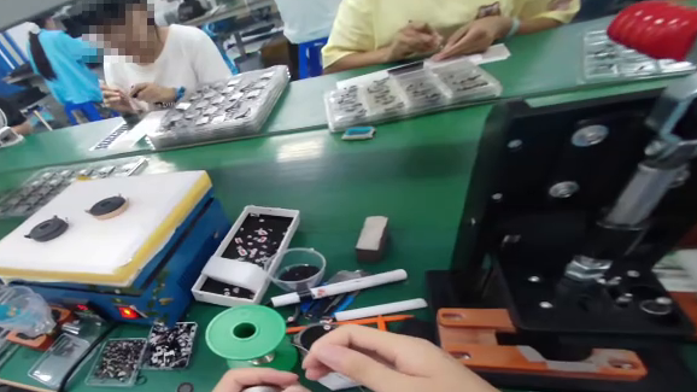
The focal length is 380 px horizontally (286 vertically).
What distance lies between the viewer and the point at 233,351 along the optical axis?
279 mm

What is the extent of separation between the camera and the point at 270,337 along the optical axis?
292 mm

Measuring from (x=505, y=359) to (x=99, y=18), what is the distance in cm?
119.9

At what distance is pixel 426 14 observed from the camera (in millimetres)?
1052

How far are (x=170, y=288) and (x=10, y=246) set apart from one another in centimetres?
20.0

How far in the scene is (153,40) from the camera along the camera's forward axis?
1.098 meters

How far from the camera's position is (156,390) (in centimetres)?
29.5

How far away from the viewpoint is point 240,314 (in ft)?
1.033

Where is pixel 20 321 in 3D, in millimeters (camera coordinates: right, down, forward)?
(-385, 186, 331)

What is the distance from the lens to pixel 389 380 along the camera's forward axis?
215mm

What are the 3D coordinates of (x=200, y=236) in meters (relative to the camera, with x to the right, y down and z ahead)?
(-0.173, 0.057, 0.434)

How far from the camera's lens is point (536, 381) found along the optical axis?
1.006 feet

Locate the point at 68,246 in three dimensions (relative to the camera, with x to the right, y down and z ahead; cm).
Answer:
(-28.4, 5.7, 32.8)

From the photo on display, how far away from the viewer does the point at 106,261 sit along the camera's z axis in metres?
0.304
